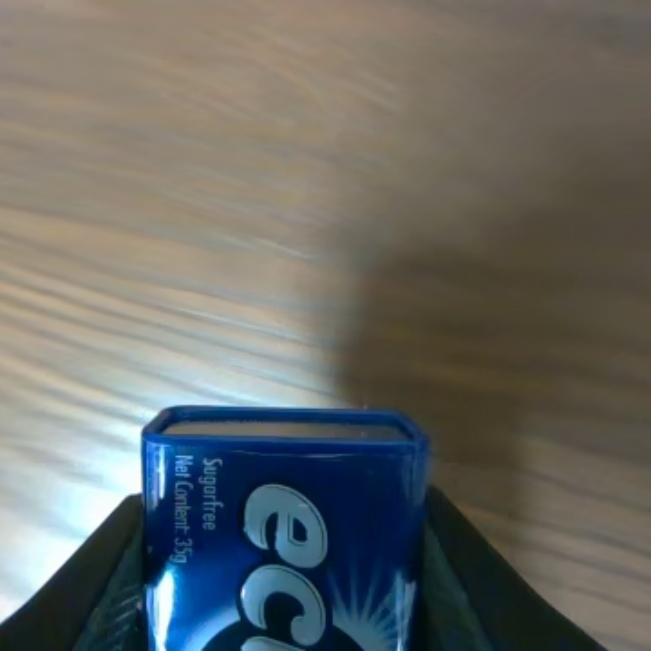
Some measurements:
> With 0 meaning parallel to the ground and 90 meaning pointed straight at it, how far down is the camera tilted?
79°
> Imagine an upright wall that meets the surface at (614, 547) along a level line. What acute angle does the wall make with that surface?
90°
